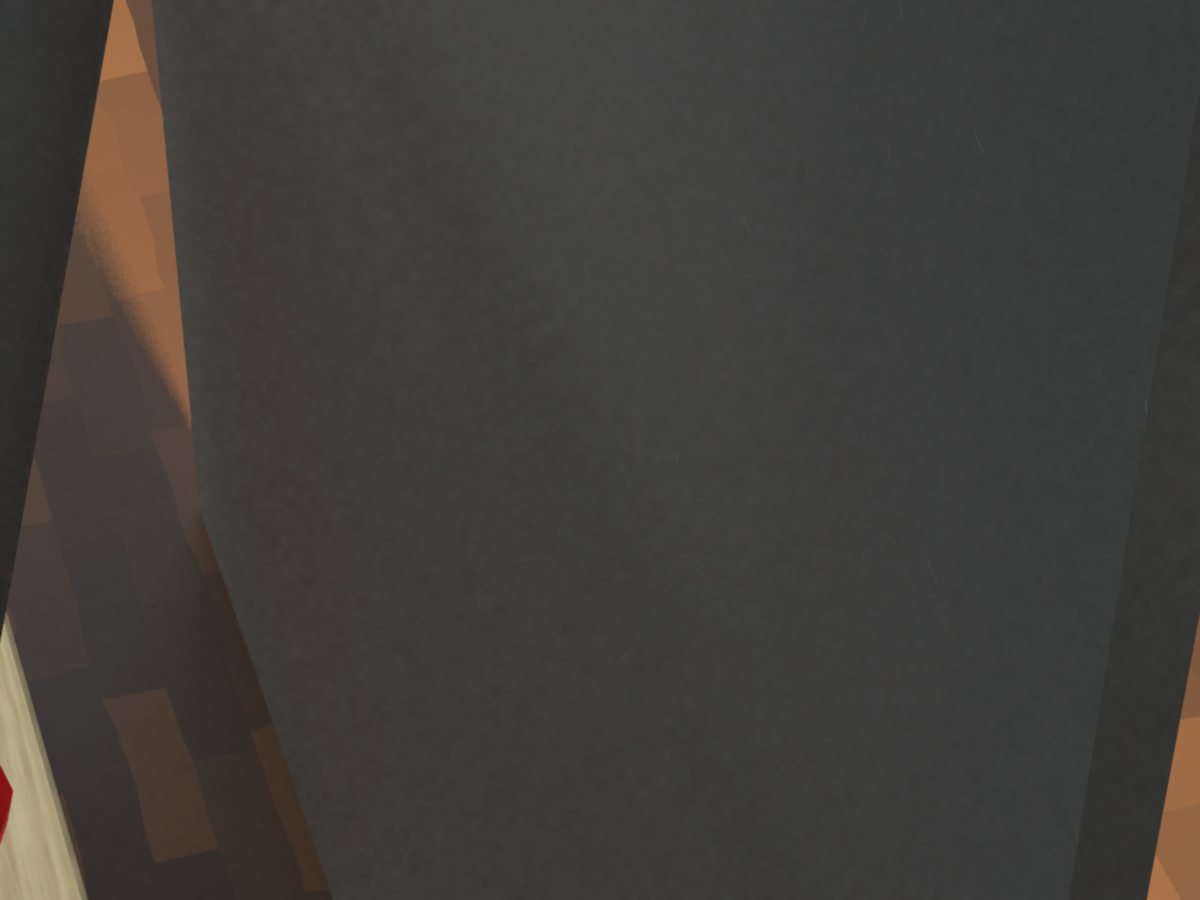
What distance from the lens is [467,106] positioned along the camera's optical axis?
49.05 inches

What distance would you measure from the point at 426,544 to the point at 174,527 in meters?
0.738

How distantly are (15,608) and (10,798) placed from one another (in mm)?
1290

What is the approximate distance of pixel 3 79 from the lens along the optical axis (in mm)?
664

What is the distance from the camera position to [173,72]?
6.327ft

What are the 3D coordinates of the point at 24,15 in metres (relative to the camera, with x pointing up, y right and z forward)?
(0.078, -0.103, 0.654)

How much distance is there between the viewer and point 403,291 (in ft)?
4.693

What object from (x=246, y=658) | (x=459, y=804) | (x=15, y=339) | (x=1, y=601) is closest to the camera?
(x=15, y=339)

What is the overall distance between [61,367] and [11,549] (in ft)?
5.083

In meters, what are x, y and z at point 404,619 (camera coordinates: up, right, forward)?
(-0.074, -0.085, 1.590)

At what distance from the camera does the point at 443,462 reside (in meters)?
1.425

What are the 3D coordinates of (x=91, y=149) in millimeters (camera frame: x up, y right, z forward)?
(203, -344, 2466)

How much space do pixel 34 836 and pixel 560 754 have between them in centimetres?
26.9

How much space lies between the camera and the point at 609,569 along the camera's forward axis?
1.186m

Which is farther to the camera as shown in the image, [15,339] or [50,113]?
[15,339]

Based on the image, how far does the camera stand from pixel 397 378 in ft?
4.866

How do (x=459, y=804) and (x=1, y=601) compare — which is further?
(x=459, y=804)

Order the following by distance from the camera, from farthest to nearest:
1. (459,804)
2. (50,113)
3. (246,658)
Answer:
1. (246,658)
2. (459,804)
3. (50,113)

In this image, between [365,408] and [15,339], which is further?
[365,408]

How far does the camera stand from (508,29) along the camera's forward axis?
1.163 meters

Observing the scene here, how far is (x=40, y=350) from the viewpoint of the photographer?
2.397ft

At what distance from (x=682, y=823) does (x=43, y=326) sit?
18.90 inches

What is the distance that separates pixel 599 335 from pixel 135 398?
1198mm
